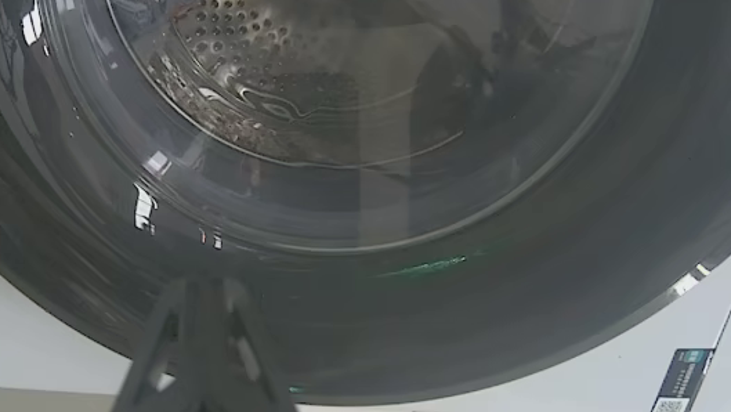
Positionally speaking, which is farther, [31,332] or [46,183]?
[31,332]

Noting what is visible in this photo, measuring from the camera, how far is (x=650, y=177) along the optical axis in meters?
0.35

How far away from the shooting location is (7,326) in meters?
0.43

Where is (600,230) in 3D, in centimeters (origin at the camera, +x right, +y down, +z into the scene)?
(11.4, 1.2, 36.6)

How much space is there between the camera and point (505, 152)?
1.202 feet

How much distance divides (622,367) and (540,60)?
216mm

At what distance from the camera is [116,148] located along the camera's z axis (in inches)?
14.25

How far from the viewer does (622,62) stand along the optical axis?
0.33m

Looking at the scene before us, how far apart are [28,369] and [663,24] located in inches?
17.16

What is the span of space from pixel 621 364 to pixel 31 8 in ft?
1.32

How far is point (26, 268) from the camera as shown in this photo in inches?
13.30

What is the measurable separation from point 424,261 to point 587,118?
0.11 m

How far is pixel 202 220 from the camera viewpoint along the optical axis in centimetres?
39.0

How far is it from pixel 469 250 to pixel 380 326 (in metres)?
0.06

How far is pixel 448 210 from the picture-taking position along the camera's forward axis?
0.38 metres

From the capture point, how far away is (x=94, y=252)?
35.1 cm

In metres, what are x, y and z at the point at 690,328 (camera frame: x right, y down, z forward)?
(0.187, 0.072, 0.443)

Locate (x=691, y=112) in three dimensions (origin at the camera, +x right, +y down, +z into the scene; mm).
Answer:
(143, -42, 331)

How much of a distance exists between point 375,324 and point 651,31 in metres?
0.20
